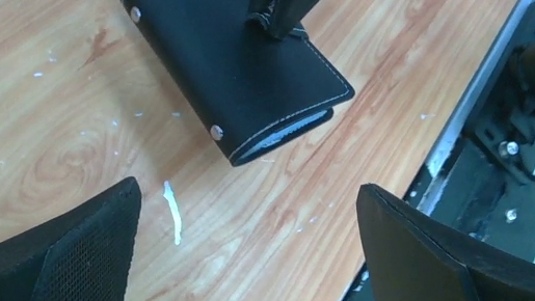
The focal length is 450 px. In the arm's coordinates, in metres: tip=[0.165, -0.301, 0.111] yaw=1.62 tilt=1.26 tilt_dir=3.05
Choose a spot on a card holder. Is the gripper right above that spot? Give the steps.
Card holder: pixel (264, 87)
Spot straight below the gripper: (173, 232)
Offset right in the picture ≈ 0.019 m
Offset up in the picture ≈ 0.057 m
Picture right, in the arm's axes = (cos(yaw), sin(yaw)) = (cos(1.62), sin(1.62)) = (-0.049, 0.999)
Picture up, in the arm's axes = (-sin(yaw), cos(yaw)) = (-0.999, -0.049)
Move = offset right * picture right + offset up * picture up = 0.019 * (-0.049, 0.999) + 0.057 * (-0.999, -0.049) = (-0.058, 0.016) m
New position = tip + move = (0.165, -0.301) + (-0.058, 0.016) = (0.107, -0.285) m
Length of the move = sqrt((-0.058)^2 + 0.016^2) = 0.060 m
Lined up (within 0.02 m)? 0.060 >= 0.02, so no
